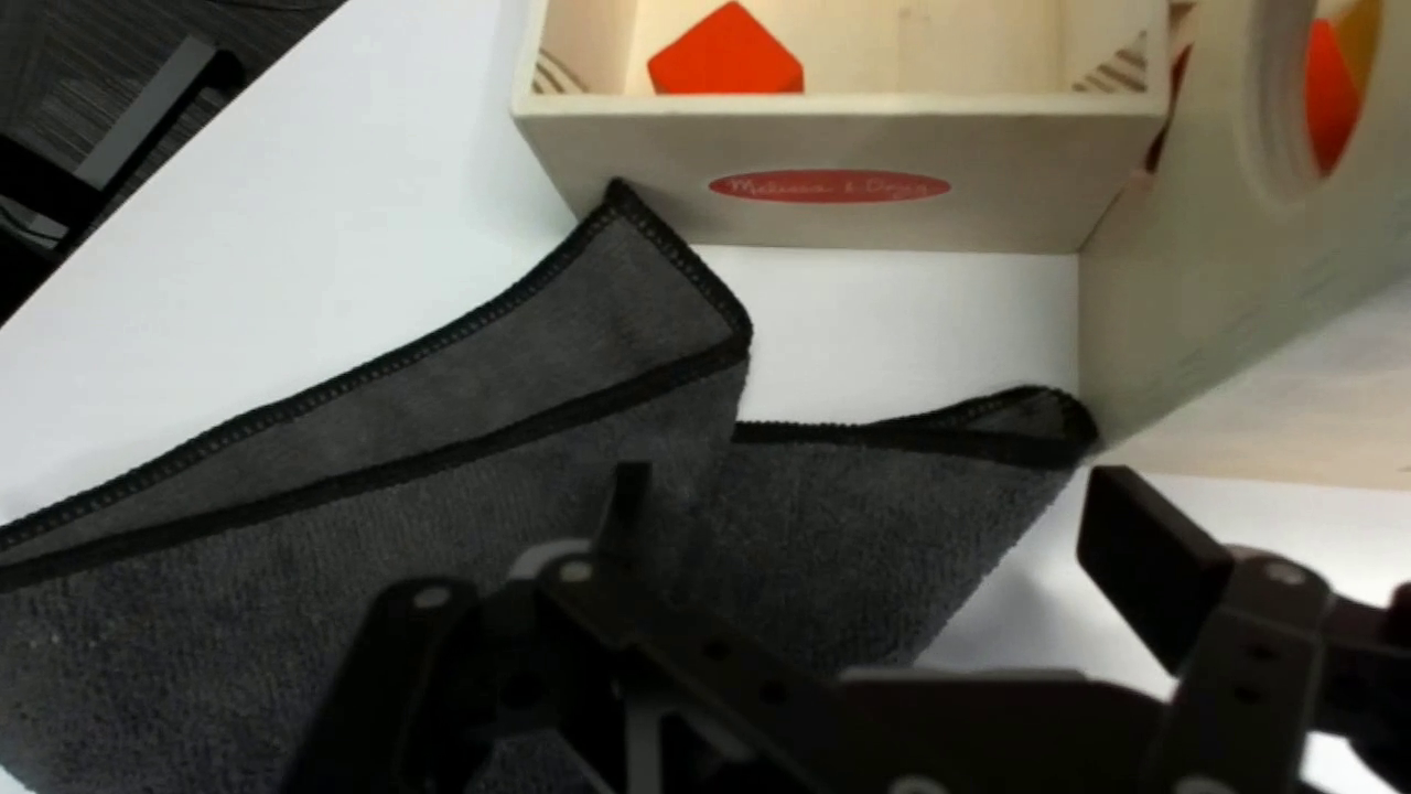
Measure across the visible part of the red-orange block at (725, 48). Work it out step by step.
Actual size ≈ 3.1 cm
Endpoints: (662, 49), (786, 48)
Size in pixels = √((786 − 662)² + (49 − 48)²) = 124 px
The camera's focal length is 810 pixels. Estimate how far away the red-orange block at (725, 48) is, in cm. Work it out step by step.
Distance from the camera = focal length × actual size ÷ size in pixels = 810 × 3.1 ÷ 124 = 20.2 cm
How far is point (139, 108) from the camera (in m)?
1.161
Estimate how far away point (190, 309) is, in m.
0.243
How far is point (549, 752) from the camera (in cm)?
17.2
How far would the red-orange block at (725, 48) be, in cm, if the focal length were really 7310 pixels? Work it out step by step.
Distance from the camera = focal length × actual size ÷ size in pixels = 7310 × 3.1 ÷ 124 = 182.8 cm
